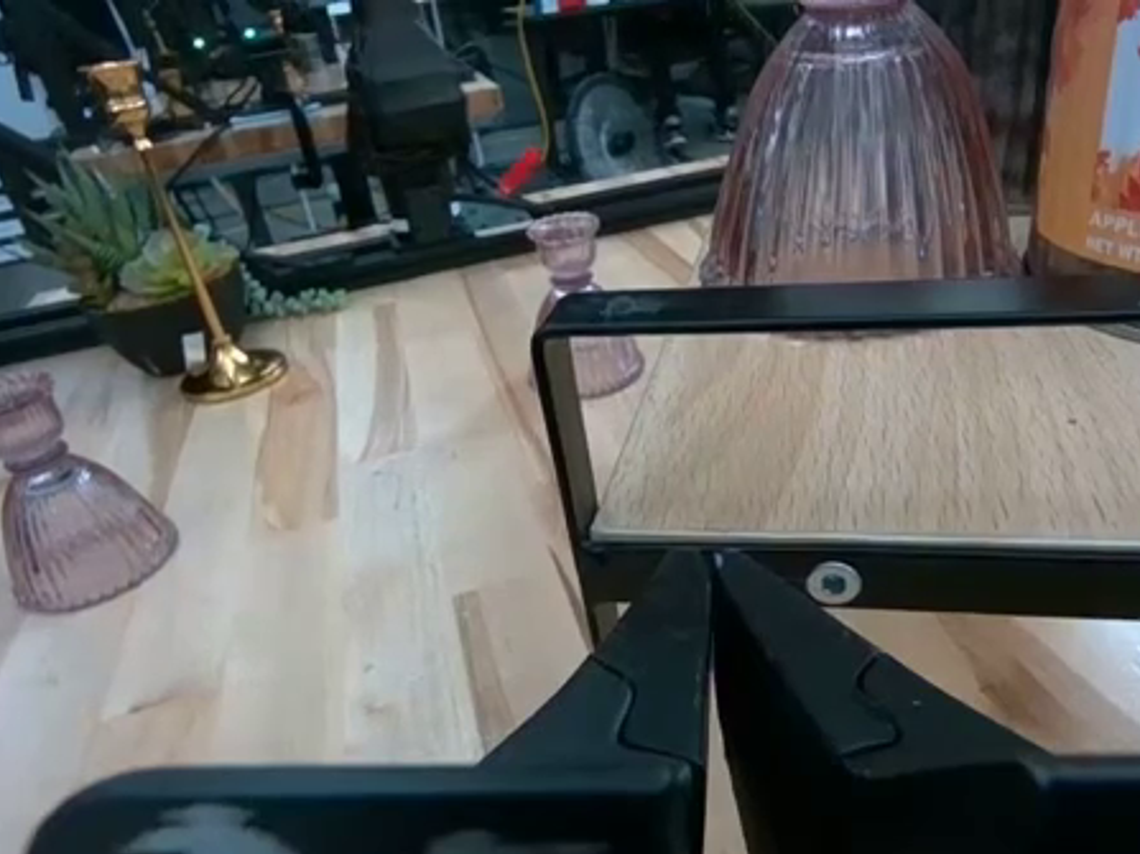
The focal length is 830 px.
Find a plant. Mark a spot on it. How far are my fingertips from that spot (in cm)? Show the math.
Where the fingertips would meet: pixel (722, 597), depth: about 10.9 cm
Plant: pixel (95, 228), depth: about 54.1 cm
Forward = object depth - fingertip depth = 54.1 - 10.9 = 43.2 cm
Right of the fingertips: about -37.2 cm
Down from the fingertips: about -17.0 cm
Total distance = sqrt(forward^2 + right^2 + down^2) = sqrt(43.2^2 + (-37.2)^2 + (-17.0)^2) = 59.5 cm
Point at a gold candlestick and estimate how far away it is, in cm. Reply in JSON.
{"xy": [243, 370], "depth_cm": 53.0}
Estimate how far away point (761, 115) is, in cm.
16.8
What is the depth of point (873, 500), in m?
0.12
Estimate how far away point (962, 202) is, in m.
0.16
